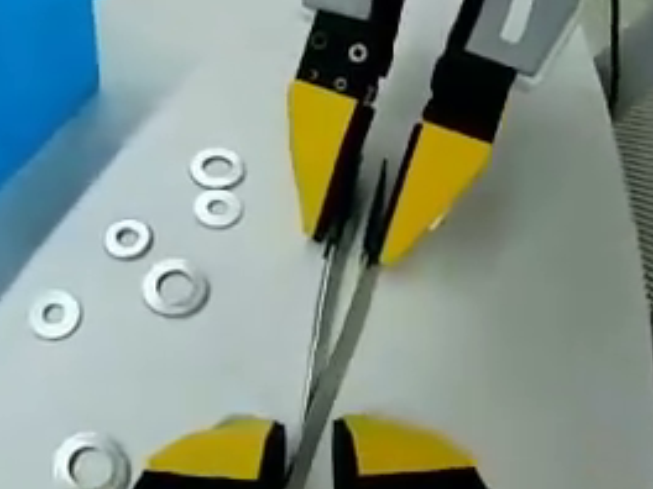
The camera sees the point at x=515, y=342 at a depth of 16 centimetres.
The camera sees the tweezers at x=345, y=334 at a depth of 15 centimetres.
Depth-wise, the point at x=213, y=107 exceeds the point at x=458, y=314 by 4 centimetres.
